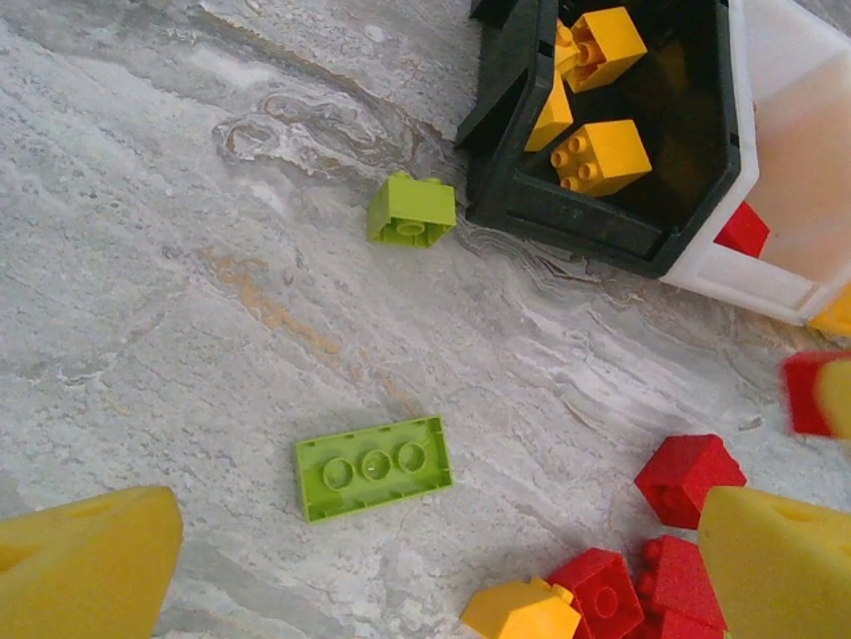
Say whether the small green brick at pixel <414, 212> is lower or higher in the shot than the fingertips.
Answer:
The small green brick at pixel <414, 212> is higher in the shot.
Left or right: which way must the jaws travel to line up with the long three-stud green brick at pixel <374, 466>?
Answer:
Left for the long three-stud green brick at pixel <374, 466>.
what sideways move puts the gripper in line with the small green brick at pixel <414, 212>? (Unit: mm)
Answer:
Roughly 11 mm left for the small green brick at pixel <414, 212>.
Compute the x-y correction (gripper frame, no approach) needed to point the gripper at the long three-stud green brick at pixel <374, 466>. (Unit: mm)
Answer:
To center the long three-stud green brick at pixel <374, 466> on the tool axis, the gripper moves 27 mm left and 78 mm down.
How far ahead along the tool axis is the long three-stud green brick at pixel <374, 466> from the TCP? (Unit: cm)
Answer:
Something like 10.2 cm.
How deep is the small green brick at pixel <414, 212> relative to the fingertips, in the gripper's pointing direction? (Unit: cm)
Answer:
Approximately 15.6 cm.
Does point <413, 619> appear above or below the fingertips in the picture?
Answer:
Point <413, 619> appears below the fingertips in the picture.
